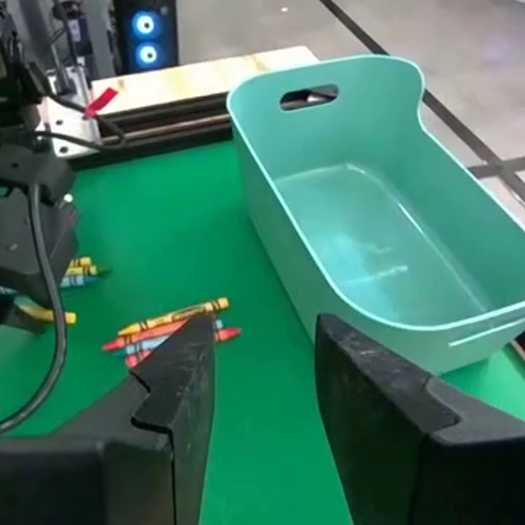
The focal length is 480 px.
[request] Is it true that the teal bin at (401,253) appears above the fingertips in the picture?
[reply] Yes
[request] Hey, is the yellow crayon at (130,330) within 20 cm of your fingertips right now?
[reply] No
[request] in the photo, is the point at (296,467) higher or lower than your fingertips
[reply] Lower
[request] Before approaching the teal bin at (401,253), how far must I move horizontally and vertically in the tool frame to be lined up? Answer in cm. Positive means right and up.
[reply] [14.8, -9.1]
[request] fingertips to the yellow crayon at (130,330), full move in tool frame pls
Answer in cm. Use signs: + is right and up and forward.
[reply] [-8.8, -13.2, 24.1]
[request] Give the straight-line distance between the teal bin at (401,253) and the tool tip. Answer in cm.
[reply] 35.6
